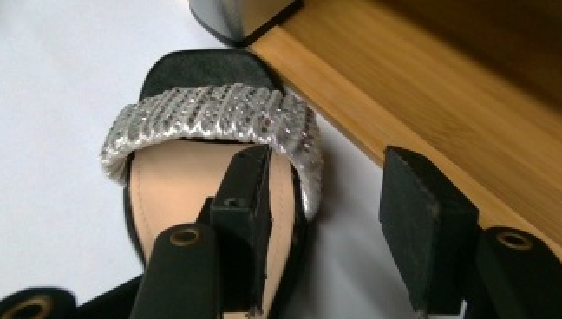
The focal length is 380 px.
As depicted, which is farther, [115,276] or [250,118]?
[115,276]

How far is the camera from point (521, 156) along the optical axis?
0.16m

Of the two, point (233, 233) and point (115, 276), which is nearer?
point (233, 233)

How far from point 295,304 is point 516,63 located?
0.15m

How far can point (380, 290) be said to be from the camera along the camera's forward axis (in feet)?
0.50

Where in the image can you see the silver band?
(217, 125)

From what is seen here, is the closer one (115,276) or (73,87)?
(115,276)

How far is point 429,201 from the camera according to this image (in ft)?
0.25

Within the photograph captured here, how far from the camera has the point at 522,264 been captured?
0.06 meters

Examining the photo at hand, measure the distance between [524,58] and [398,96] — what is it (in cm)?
6.5

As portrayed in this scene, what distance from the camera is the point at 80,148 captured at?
207mm

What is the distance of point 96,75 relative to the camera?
8.92 inches

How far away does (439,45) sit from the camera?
0.19 meters

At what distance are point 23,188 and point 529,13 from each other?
28.2 cm

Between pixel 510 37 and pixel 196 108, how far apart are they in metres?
0.16

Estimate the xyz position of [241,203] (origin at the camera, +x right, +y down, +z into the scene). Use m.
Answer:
(-0.008, 0.009, 0.075)

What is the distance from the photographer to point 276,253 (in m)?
0.14

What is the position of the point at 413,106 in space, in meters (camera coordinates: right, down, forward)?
(0.063, -0.025, 0.178)
